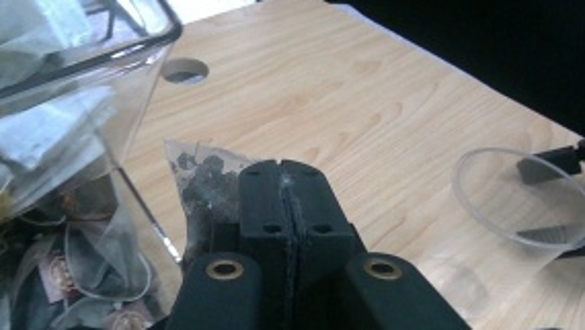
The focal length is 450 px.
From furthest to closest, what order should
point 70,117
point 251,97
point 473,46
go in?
point 473,46 > point 251,97 > point 70,117

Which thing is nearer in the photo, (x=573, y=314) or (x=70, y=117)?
(x=70, y=117)

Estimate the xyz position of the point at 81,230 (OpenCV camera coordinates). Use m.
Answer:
(-0.092, 0.028, 0.183)

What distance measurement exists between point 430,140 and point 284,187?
1.136ft

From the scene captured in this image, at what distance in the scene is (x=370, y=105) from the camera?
44.9cm

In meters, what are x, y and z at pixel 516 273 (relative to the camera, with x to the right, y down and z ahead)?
(0.114, 0.057, 0.243)

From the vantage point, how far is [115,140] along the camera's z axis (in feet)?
0.484

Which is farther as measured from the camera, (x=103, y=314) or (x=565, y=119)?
(x=565, y=119)

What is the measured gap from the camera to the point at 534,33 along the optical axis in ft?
4.015

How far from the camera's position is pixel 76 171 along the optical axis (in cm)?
13.9

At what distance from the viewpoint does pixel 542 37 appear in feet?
3.966

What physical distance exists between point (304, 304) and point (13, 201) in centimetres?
10.2

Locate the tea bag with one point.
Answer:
(206,185)

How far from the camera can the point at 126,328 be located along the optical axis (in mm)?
175

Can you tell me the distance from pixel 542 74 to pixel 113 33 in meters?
1.323

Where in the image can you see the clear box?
[140, 52]

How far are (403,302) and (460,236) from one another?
0.638ft

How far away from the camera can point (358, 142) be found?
0.407 metres

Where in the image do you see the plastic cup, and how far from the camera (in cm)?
[526,197], 27.2 cm

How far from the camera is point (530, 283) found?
1.059 feet
